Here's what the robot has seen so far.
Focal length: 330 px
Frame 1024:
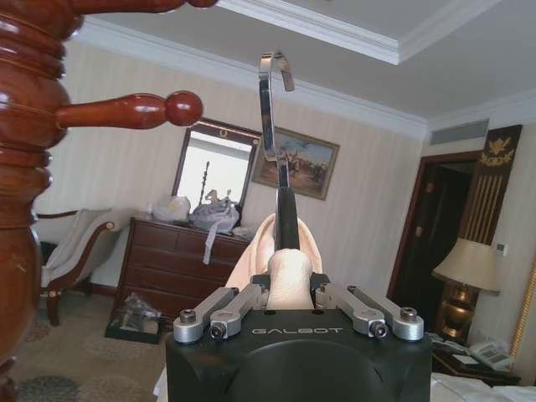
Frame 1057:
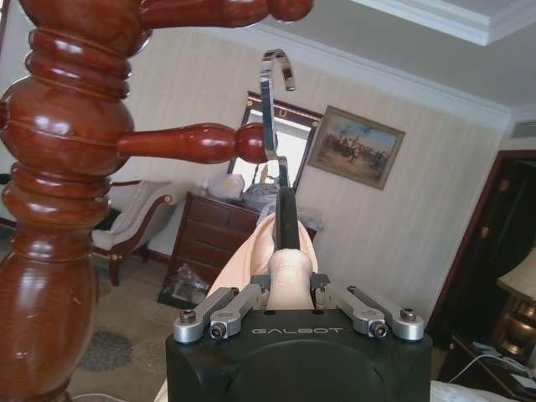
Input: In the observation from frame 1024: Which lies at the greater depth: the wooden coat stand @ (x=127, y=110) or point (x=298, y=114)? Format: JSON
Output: {"answer": "point (x=298, y=114)"}
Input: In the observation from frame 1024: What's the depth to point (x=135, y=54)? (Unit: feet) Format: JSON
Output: {"answer_ft": 10.2}
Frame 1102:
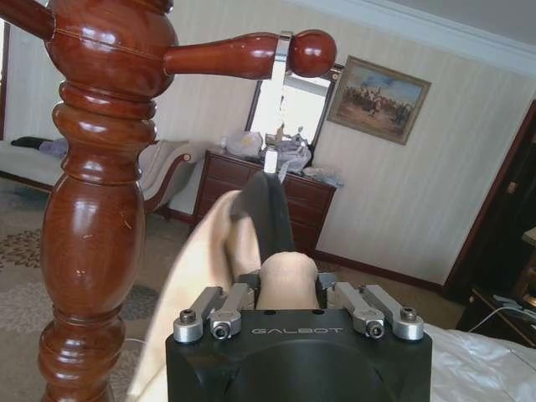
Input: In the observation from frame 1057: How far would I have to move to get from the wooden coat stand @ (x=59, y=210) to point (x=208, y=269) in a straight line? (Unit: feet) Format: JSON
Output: {"answer_ft": 9.2}
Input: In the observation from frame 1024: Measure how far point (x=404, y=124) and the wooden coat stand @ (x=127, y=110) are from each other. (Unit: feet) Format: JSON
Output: {"answer_ft": 12.5}
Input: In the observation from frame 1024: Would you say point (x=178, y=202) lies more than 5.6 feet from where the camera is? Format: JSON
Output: {"answer": true}
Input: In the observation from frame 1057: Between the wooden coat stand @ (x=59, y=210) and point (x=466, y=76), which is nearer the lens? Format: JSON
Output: {"answer": "wooden coat stand @ (x=59, y=210)"}
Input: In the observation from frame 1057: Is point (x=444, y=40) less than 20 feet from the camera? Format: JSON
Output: {"answer": true}
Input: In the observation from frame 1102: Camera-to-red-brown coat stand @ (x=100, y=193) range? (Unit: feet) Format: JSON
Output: {"answer_ft": 0.8}
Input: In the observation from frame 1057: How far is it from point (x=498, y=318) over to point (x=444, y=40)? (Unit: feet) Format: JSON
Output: {"answer_ft": 8.4}
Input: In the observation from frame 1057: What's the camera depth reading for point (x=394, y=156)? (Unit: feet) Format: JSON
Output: {"answer_ft": 10.8}
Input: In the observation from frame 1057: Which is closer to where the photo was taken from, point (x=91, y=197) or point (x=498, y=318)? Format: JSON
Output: {"answer": "point (x=91, y=197)"}
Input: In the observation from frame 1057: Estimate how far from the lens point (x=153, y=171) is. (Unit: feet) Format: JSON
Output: {"answer_ft": 10.9}
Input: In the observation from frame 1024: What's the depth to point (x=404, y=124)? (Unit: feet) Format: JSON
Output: {"answer_ft": 11.9}
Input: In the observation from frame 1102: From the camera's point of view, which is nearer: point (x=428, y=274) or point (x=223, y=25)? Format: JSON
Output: {"answer": "point (x=223, y=25)"}
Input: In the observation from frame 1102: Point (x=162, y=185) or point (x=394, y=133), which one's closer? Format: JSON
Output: {"answer": "point (x=162, y=185)"}
